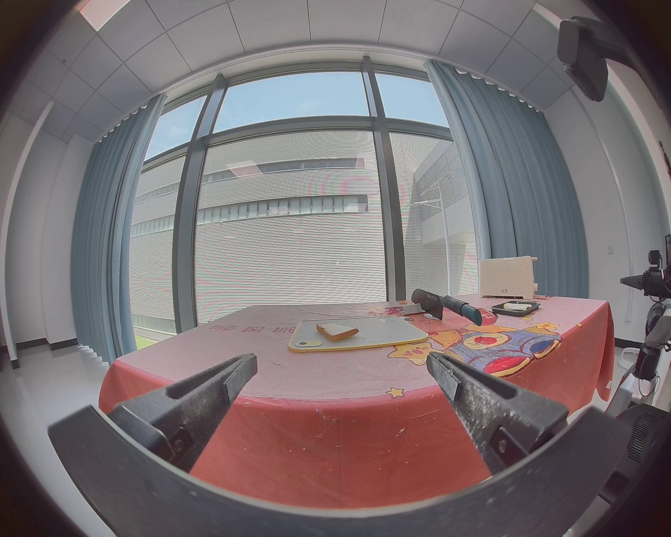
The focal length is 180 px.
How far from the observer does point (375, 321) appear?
0.440 meters

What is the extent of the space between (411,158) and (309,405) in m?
1.447

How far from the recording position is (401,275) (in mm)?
1037

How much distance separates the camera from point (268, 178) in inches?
45.61

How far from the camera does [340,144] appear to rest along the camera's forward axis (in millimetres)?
1149

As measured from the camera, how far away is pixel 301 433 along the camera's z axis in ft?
0.467

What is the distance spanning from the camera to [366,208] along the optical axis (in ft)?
3.779

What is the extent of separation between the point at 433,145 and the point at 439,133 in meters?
0.160

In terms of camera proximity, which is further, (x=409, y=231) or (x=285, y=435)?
(x=409, y=231)

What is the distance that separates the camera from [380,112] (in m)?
1.074

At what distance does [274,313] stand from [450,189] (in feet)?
4.447

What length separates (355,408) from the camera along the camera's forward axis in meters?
0.151

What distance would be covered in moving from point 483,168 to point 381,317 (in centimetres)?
125.6

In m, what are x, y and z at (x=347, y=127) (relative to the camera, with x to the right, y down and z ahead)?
(0.092, -1.035, 1.129)

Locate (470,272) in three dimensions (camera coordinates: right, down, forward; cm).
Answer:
(94.3, 2.5, 109.4)

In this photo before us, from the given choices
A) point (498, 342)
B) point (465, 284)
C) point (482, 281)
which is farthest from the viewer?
point (465, 284)

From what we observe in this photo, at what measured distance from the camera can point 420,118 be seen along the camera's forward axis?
1.134 meters

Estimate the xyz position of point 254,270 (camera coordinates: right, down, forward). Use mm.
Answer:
(-533, 13, 1153)

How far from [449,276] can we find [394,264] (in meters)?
0.426

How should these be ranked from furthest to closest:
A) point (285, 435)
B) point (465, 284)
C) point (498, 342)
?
point (465, 284) → point (498, 342) → point (285, 435)

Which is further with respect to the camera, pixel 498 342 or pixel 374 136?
pixel 374 136

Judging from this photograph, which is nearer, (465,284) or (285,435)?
(285,435)

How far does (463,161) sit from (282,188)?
1.282 meters
